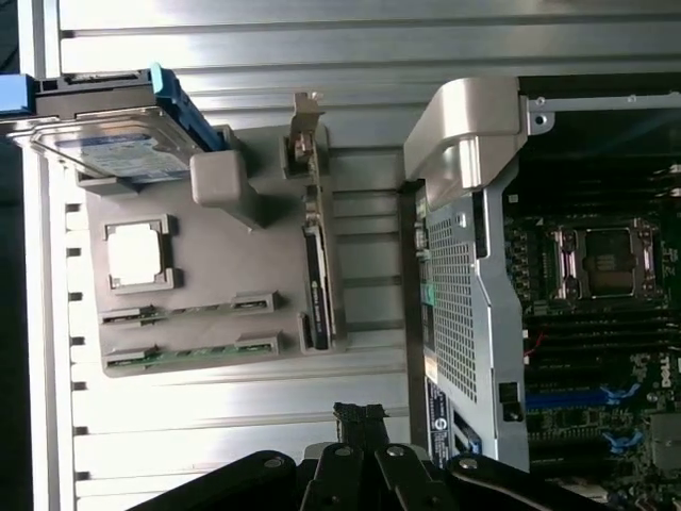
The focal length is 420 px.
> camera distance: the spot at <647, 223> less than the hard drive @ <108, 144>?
No.
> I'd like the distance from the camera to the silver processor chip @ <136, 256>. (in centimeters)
35.3 cm.
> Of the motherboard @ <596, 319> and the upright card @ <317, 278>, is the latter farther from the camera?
No.
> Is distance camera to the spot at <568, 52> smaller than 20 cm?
No.
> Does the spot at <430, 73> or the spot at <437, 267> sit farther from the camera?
The spot at <430, 73>.
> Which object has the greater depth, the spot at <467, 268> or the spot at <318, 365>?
The spot at <318, 365>.
